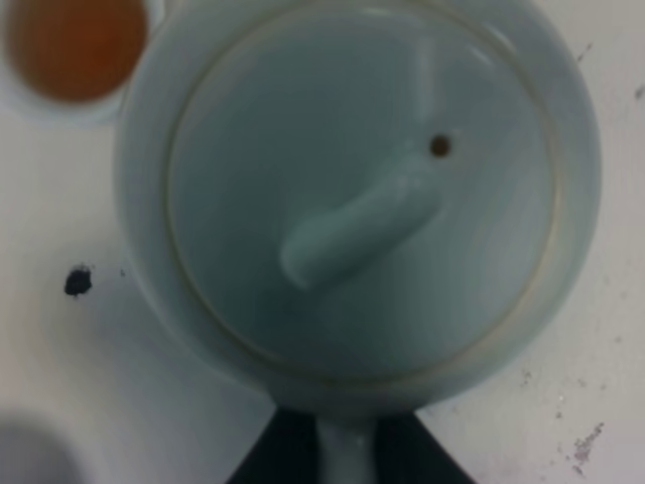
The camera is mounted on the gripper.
Seen from the camera, pixel <624, 219> lies at a depth of 18.8 cm.
Relative to the camera, pixel <147, 325> sits at a depth of 20.0 cm.
As the crow flies, pixel <612, 339> to pixel <187, 373> is 13.4 cm.
